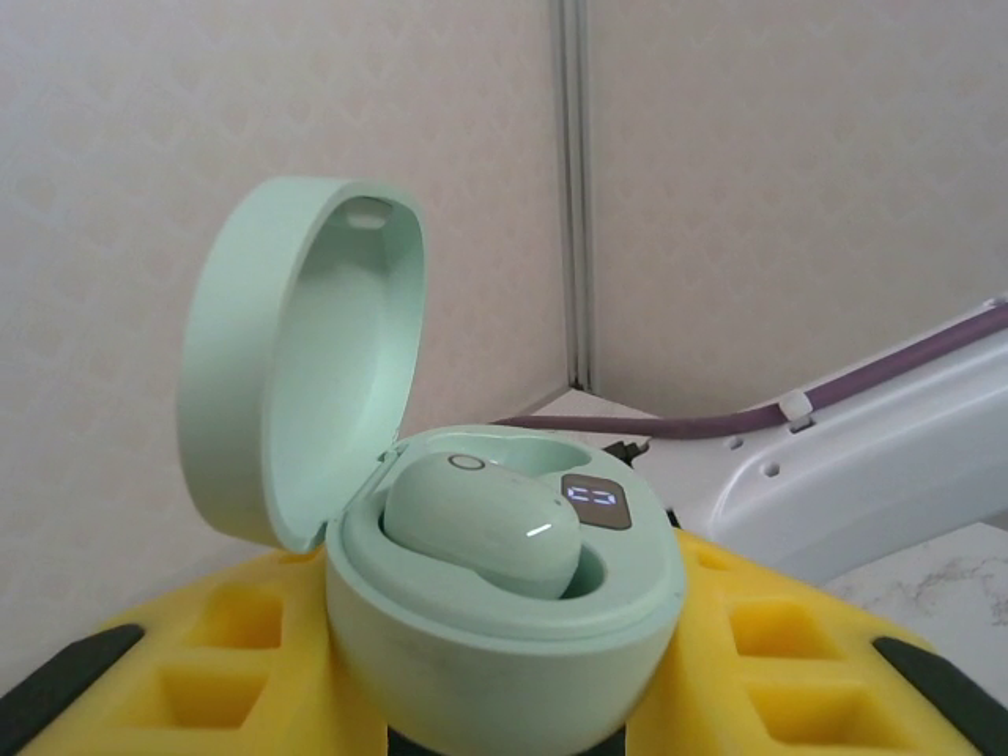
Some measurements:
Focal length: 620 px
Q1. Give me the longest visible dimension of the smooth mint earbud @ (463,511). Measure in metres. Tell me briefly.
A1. Best guess, 0.021 m.

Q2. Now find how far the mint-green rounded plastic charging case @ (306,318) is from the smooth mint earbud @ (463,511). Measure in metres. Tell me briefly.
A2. Approximately 0.030 m.

